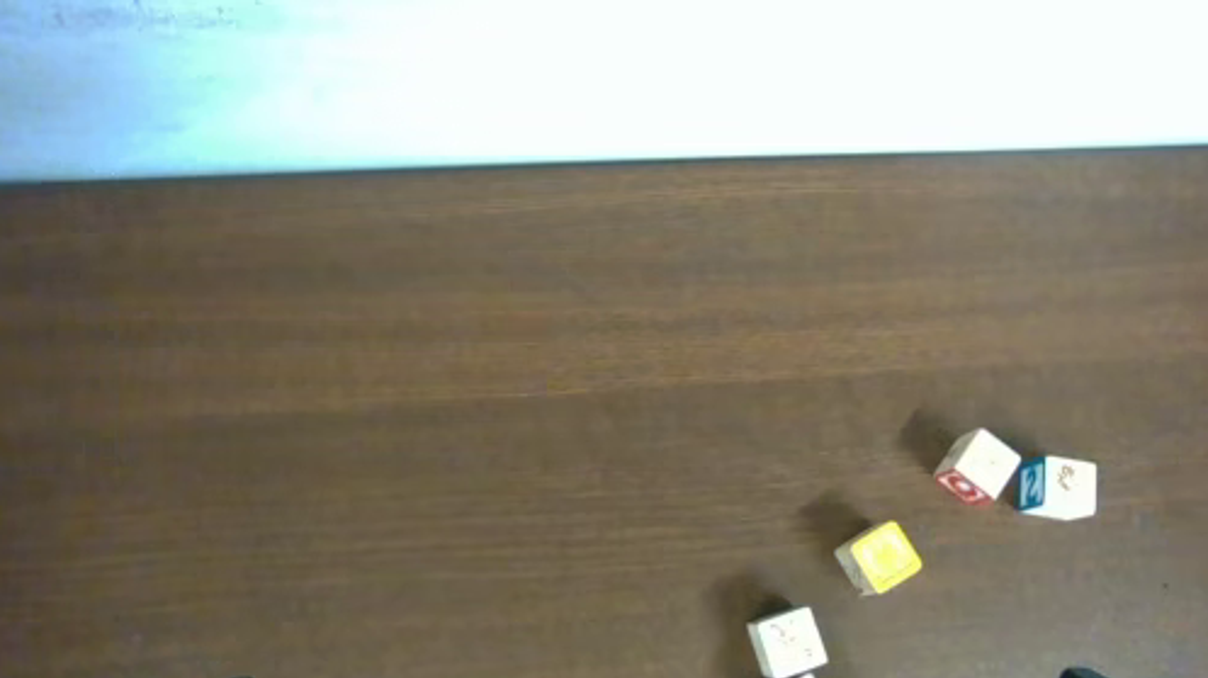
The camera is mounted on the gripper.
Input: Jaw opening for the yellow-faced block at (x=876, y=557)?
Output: Around 36 mm
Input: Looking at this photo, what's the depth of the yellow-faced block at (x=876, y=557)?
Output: Around 432 mm
